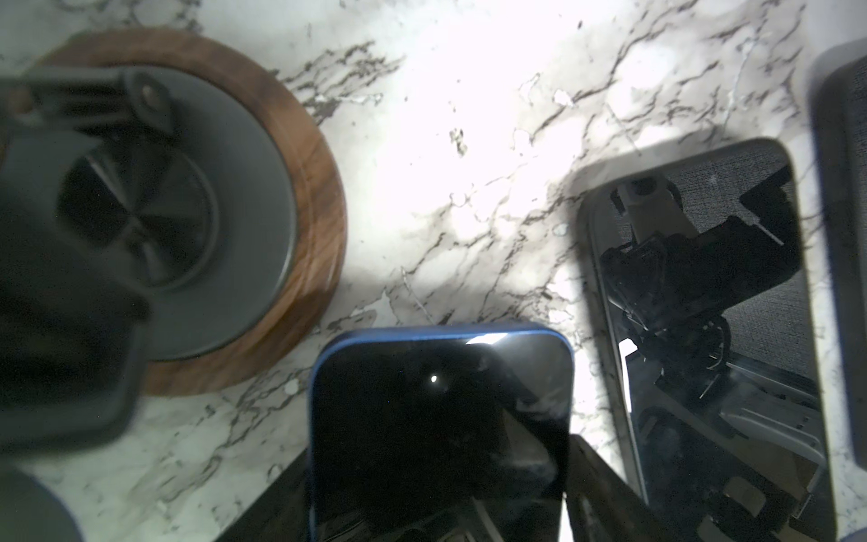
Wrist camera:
In the wrist view, the vertical jog that puts the tool tip in line with the blue-edged phone at (440, 409) is 27mm up.
